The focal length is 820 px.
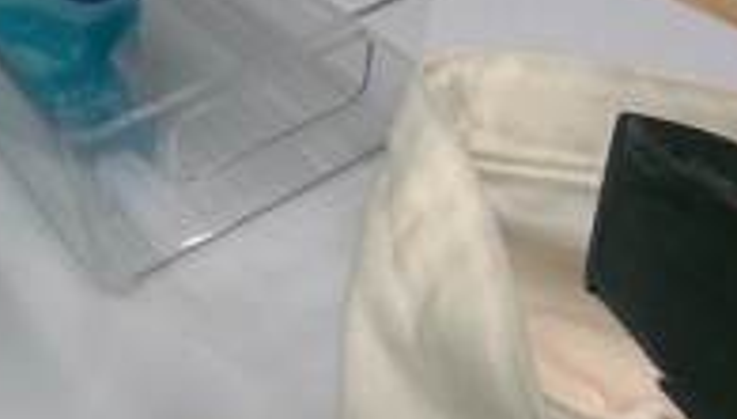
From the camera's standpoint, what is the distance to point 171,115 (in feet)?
0.808

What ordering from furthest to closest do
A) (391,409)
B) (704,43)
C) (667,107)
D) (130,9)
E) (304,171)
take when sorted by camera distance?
1. (704,43)
2. (304,171)
3. (130,9)
4. (667,107)
5. (391,409)

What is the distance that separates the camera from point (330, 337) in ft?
0.931

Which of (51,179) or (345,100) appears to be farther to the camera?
(345,100)

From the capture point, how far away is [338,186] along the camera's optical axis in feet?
1.087

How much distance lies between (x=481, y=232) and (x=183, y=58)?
251 mm

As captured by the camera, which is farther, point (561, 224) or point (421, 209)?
point (561, 224)

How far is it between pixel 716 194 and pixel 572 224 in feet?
0.456

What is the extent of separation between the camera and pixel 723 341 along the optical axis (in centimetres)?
8.5

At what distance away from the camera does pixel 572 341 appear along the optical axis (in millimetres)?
254

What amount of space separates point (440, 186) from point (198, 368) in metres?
0.127

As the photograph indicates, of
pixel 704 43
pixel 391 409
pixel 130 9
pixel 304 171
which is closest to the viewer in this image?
pixel 391 409

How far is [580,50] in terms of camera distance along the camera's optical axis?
41.7 centimetres

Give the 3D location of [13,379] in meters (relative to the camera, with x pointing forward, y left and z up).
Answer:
(0.257, 0.115, -0.056)

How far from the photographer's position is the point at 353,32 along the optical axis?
288 millimetres

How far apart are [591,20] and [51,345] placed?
1.011ft

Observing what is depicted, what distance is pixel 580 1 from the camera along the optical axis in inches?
17.63

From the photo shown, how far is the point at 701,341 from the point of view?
88 millimetres

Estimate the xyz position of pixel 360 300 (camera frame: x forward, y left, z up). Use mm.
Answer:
(183, 2, -19)

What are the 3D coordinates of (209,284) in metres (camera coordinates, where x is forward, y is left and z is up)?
(0.292, 0.057, -0.027)

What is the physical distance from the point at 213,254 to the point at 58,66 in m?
0.090

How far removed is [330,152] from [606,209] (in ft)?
0.793

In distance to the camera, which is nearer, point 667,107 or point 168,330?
point 667,107
